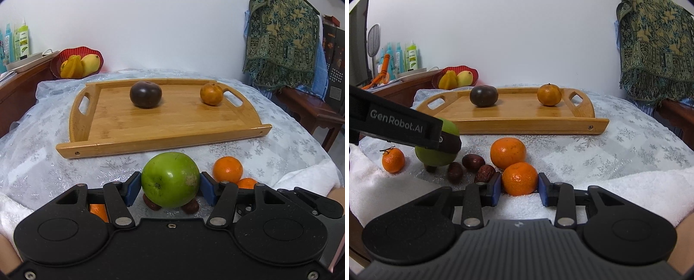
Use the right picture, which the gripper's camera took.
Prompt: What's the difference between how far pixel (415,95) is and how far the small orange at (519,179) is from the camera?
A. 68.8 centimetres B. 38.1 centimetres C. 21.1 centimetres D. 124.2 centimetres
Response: B

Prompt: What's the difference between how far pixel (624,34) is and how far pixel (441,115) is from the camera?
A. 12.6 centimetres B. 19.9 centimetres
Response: B

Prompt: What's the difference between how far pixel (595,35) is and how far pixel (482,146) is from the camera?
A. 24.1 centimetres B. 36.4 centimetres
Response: B

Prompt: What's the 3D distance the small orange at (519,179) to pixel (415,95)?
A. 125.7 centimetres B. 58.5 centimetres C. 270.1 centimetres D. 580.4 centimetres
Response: B

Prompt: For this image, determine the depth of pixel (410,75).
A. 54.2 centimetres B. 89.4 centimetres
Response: A

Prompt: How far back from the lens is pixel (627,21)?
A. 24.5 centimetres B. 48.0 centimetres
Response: B

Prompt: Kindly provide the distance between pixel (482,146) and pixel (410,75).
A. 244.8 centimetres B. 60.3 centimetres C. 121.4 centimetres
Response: B

